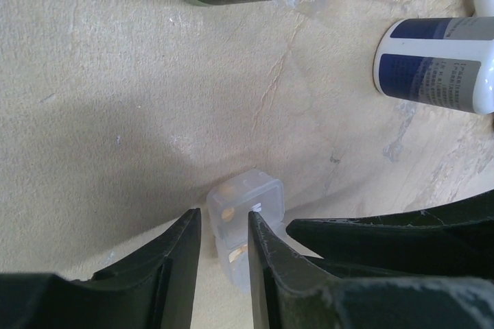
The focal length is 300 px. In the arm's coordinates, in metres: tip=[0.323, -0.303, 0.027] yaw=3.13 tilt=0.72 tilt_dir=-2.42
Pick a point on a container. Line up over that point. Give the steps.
Container: pixel (449, 61)
Where the gripper would land: (219, 211)
Gap right in the picture: about 0.122 m
Gap up in the picture: about 0.072 m
Picture right, in the arm's axes = (cos(yaw), sin(yaw)) = (cos(3.13), sin(3.13)) = (-1.000, 0.012)
Picture up, in the arm's axes = (-sin(yaw), cos(yaw)) = (-0.012, -1.000)
Move = gap right * picture right + gap up * picture up = 0.122 * (-1.000, 0.012) + 0.072 * (-0.012, -1.000) = (-0.123, -0.071) m
Target = tip + move = (0.323, -0.303) + (-0.123, -0.071) = (0.200, -0.374) m
Distance to move = sqrt((-0.123)^2 + (-0.071)^2) = 0.142 m
Lined up already (within 0.02 m)? 0.142 >= 0.02, so no
